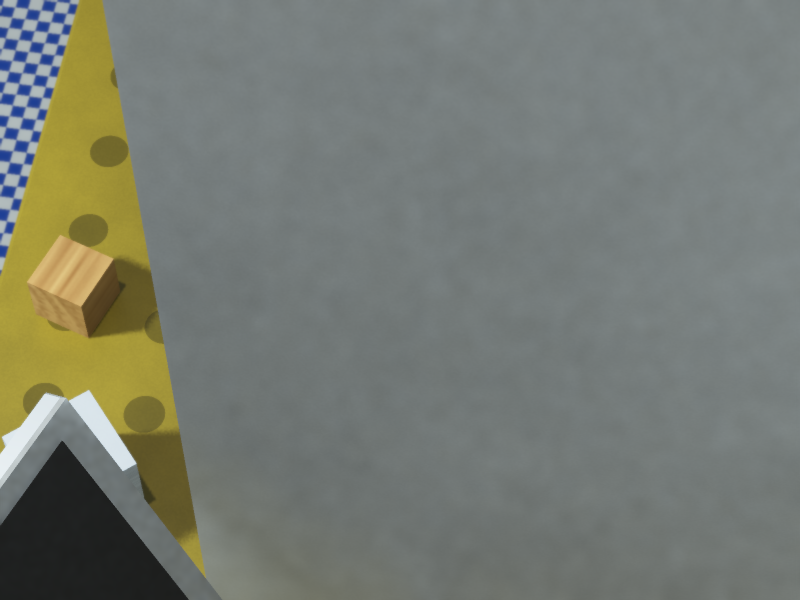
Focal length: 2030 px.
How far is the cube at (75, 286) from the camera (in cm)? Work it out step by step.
Real span ~ 3.3 cm
Edges: (36, 269), (111, 303)
Apparent span = sqrt((111 - 36)**2 + (303 - 269)**2) = 82 px
Distance from the camera = focal length * real span / apparent span = 2030 * 3.3 / 82 = 81.7 cm
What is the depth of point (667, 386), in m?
0.53
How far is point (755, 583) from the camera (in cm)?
62.9
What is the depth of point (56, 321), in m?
0.78
